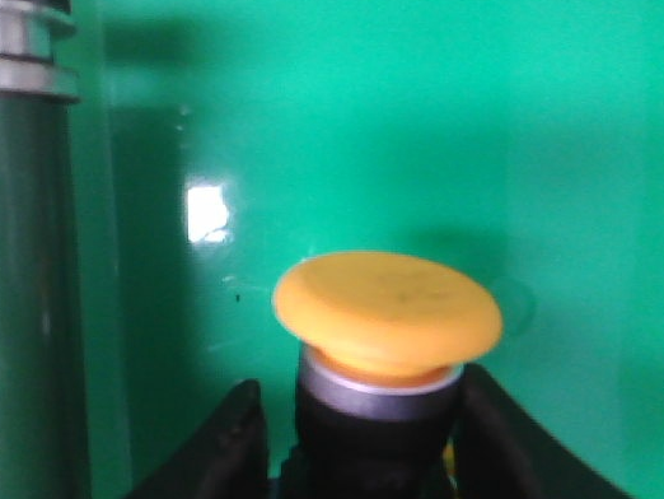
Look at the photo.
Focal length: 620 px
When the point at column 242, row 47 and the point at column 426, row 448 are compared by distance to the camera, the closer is the point at column 426, row 448.
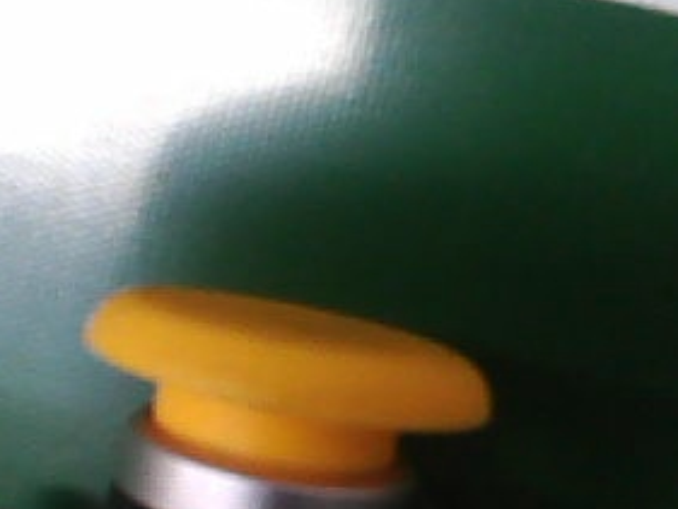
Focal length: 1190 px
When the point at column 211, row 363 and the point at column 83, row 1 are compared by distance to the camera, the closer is the point at column 211, row 363.
